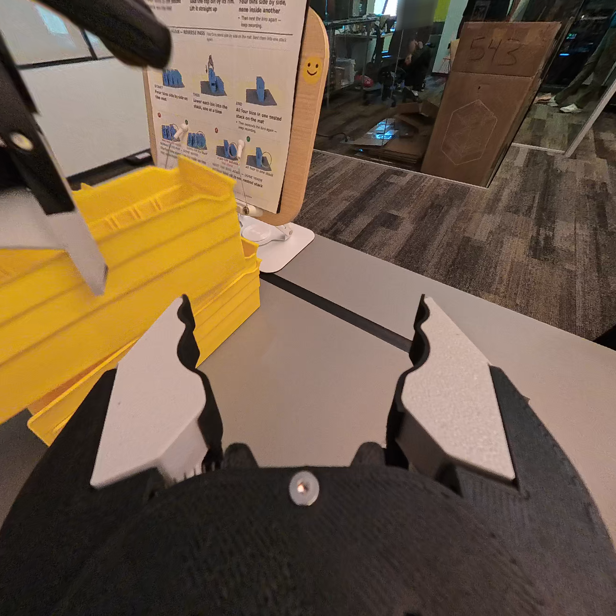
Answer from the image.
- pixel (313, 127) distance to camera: 31.2 cm
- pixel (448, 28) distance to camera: 385.8 cm
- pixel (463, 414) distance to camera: 6.8 cm
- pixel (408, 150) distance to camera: 245.8 cm
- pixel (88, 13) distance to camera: 13.6 cm
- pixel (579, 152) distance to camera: 270.4 cm
